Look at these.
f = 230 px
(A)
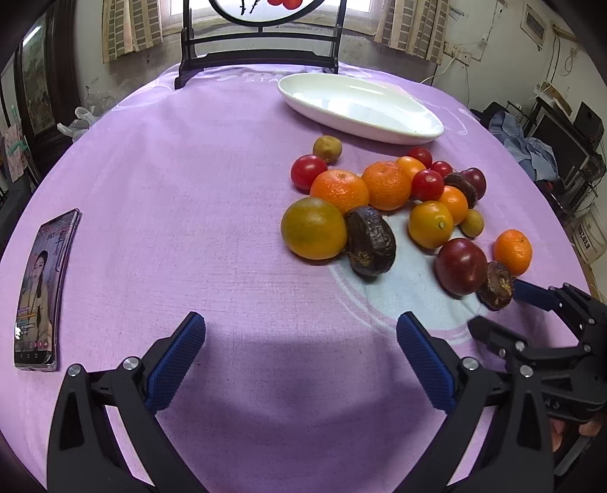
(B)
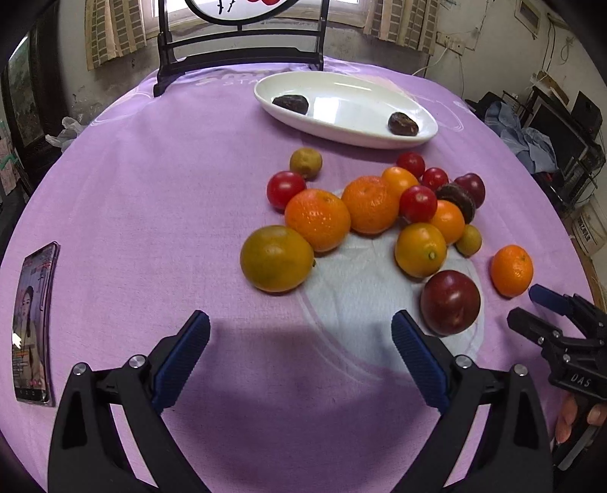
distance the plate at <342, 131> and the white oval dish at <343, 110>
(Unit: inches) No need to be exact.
5 inches

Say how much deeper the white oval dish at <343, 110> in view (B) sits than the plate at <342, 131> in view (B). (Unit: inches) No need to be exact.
4 inches

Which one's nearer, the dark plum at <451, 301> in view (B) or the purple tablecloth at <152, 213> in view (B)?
The dark plum

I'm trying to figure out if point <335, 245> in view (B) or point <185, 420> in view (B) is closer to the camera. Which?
Point <185, 420> in view (B)

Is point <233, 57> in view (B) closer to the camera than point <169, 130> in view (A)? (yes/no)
No

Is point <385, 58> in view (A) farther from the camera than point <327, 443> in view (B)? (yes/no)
Yes

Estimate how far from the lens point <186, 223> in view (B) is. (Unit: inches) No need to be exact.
6 inches

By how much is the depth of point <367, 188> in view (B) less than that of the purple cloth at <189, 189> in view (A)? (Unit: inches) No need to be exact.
1 inch

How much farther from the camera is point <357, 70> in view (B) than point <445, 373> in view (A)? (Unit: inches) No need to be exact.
15 inches

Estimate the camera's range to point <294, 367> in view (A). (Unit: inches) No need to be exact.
5 inches

